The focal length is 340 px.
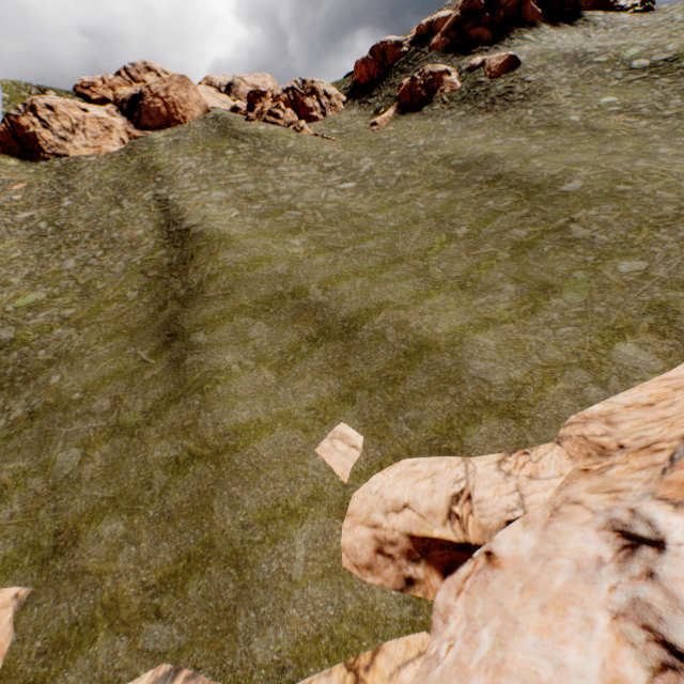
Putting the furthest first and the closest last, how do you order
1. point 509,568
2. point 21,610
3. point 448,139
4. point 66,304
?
point 448,139 > point 66,304 > point 21,610 > point 509,568

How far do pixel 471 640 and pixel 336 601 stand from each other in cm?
330

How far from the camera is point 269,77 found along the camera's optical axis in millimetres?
72500

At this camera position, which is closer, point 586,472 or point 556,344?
point 586,472

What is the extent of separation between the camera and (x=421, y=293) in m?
15.9

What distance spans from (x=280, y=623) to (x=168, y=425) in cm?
779

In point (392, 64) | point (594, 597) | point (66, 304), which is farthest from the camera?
point (392, 64)

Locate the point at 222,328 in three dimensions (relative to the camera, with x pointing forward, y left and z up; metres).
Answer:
(15.84, 5.52, 0.62)

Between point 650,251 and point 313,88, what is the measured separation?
4453cm

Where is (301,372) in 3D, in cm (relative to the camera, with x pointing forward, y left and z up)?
(1394, 163, -124)

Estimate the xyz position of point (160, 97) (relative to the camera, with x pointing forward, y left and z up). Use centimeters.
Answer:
(4094, 2168, 2923)

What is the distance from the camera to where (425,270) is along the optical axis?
17.2 m

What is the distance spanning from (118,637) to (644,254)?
2186cm

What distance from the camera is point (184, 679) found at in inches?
308

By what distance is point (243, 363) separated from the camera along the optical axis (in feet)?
47.3

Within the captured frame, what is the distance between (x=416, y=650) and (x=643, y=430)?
738 centimetres

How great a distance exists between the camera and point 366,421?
39.3ft

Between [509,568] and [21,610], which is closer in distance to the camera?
[509,568]

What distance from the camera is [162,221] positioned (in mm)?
24547

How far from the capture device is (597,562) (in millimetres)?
5777

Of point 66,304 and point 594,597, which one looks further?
point 66,304

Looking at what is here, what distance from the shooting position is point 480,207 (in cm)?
2003

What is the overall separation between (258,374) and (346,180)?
20.2 m
